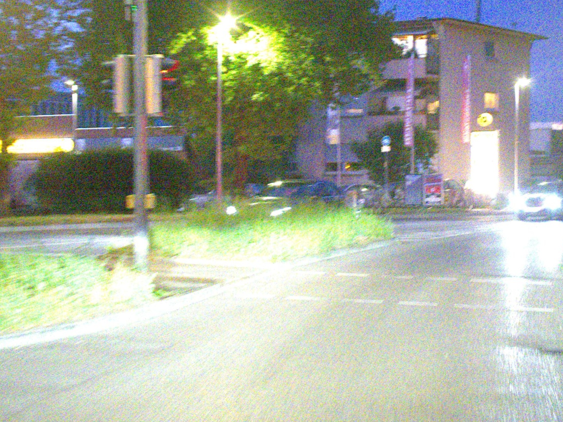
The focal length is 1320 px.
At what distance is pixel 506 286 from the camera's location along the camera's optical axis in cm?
1807

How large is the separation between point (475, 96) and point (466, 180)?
13.0ft

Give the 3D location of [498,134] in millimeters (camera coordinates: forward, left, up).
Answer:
(62269, -10291, 3598)

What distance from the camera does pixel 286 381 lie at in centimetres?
959

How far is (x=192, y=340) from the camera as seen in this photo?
11652 mm

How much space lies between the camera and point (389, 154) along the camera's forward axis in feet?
211

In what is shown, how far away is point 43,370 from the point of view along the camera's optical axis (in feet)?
31.8

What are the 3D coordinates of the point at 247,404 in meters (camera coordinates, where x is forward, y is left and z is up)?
(8.66, 0.22, -1.27)

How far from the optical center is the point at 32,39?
123ft

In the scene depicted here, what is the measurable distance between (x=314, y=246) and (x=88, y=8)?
22731 mm

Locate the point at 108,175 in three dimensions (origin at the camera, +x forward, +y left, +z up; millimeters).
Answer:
(46988, 6152, 1268)

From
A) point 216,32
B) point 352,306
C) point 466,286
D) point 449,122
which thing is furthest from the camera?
point 449,122

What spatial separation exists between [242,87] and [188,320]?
29.5m

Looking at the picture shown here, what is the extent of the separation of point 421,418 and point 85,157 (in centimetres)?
3906

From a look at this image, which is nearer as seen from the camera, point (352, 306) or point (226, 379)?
point (226, 379)

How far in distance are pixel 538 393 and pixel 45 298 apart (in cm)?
479

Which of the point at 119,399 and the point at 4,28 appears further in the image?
the point at 4,28

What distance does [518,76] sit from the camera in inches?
3008

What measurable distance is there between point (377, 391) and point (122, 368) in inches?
78.0

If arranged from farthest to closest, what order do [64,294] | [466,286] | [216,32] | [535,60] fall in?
[535,60], [216,32], [466,286], [64,294]

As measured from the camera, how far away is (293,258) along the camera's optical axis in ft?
69.4

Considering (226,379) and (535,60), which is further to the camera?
(535,60)

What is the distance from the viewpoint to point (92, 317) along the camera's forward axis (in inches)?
489
